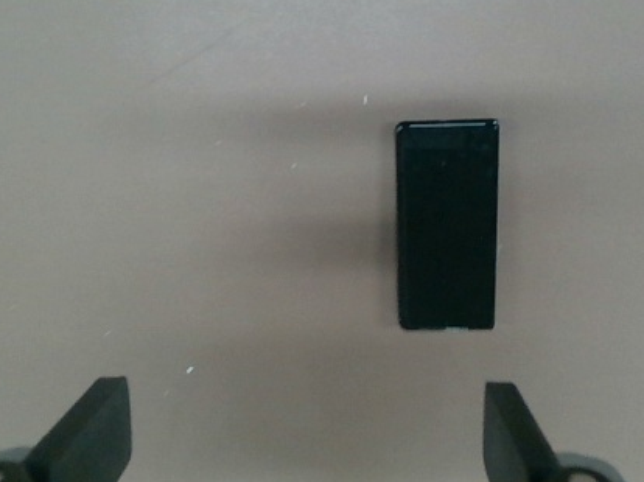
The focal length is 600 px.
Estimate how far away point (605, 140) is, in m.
0.423
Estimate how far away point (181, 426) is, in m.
0.479
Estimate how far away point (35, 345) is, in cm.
46.2
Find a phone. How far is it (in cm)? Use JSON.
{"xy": [447, 157], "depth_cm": 41.5}
